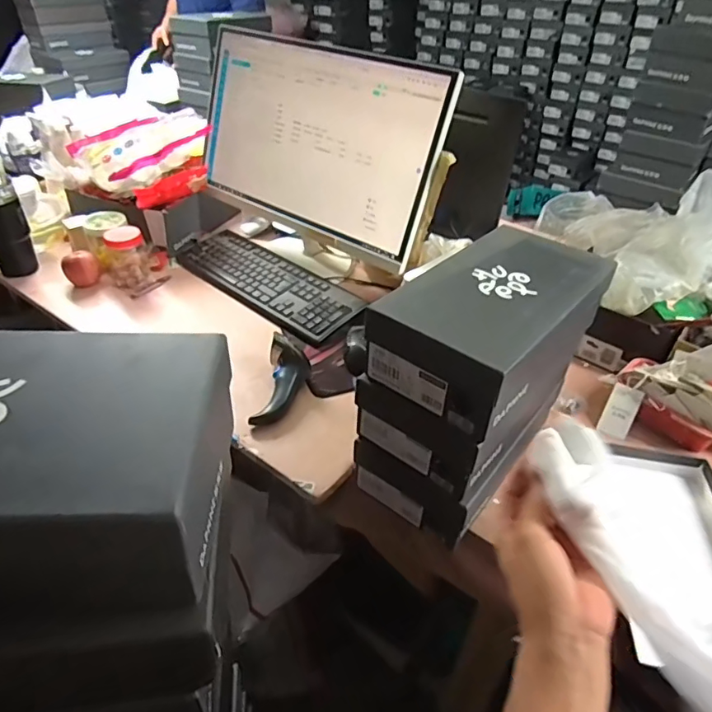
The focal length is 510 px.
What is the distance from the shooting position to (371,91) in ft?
2.913

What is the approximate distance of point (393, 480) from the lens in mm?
633

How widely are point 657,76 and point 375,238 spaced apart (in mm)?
669

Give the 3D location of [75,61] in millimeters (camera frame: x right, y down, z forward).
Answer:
(-1149, -1206, 2091)

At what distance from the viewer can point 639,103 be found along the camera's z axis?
1.075m

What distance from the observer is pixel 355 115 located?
3.023ft

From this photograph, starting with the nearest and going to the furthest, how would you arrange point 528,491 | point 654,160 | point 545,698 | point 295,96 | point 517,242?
point 545,698 → point 528,491 → point 517,242 → point 295,96 → point 654,160

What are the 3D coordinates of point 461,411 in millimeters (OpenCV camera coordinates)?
(105, 55, 508)

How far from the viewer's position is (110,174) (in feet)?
3.649

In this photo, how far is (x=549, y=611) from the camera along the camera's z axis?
1.113ft

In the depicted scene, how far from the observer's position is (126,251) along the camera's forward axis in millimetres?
1063

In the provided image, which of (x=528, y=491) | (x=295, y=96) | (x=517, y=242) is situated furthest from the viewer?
(x=295, y=96)

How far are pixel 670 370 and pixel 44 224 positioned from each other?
133.3 cm

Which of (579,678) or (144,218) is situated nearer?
(579,678)

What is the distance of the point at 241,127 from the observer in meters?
1.071

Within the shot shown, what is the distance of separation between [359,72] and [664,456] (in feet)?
2.595

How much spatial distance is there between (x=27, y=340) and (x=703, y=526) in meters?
0.779

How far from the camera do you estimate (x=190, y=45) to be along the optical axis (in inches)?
60.17

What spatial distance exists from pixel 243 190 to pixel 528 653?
99.2 cm

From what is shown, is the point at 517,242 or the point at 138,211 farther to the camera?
the point at 138,211

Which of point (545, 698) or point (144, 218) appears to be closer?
point (545, 698)

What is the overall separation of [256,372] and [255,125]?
0.533m

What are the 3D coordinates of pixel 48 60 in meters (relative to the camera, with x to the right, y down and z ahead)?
(-1.276, -1.225, 2.117)
